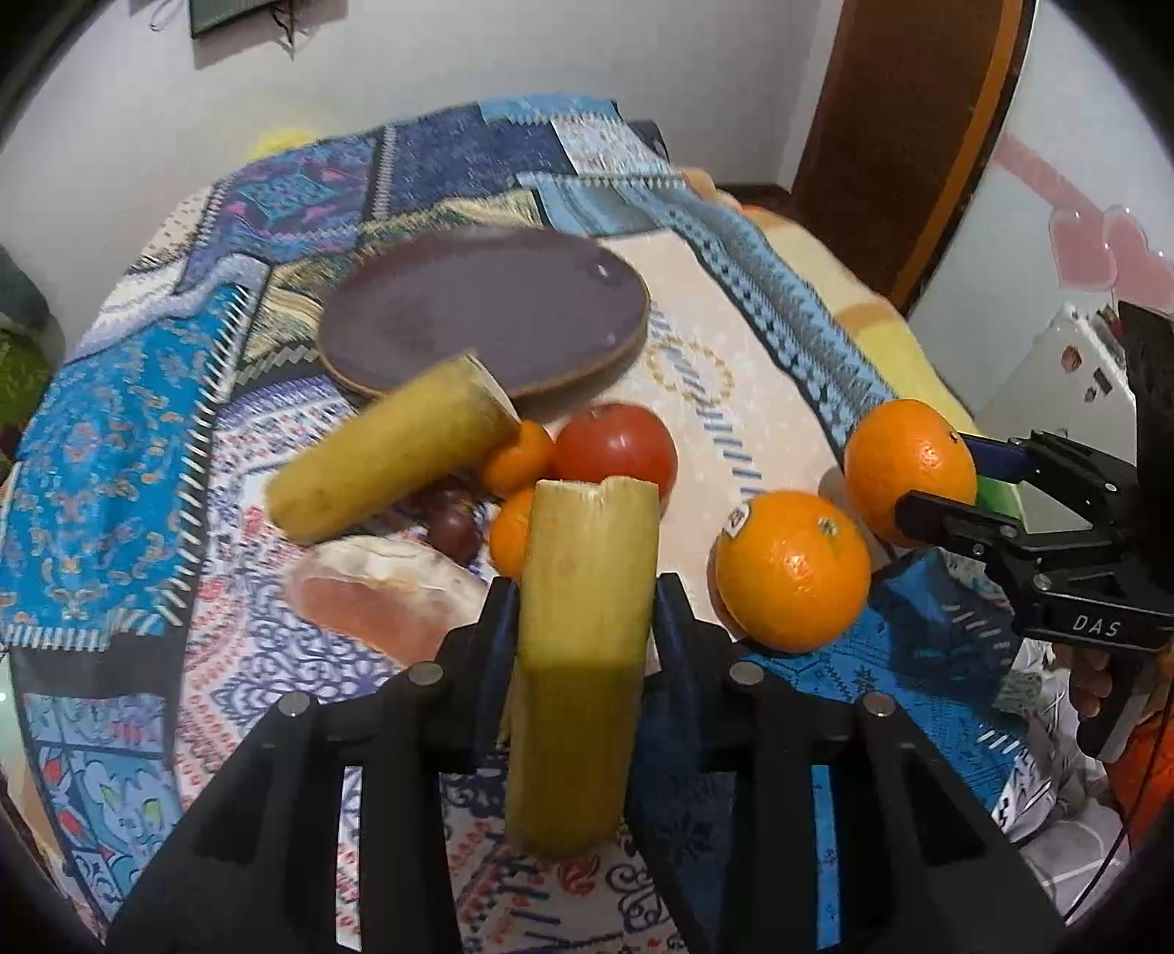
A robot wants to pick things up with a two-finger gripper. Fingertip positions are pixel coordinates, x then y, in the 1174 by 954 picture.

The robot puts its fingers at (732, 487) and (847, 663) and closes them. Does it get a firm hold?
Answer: Yes

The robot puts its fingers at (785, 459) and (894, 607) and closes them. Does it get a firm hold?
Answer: No

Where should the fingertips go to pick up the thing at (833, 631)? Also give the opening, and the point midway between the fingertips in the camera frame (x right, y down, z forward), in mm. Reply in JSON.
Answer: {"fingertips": [[718, 496], [836, 667]], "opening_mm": 86, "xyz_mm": [74, 42, 161]}

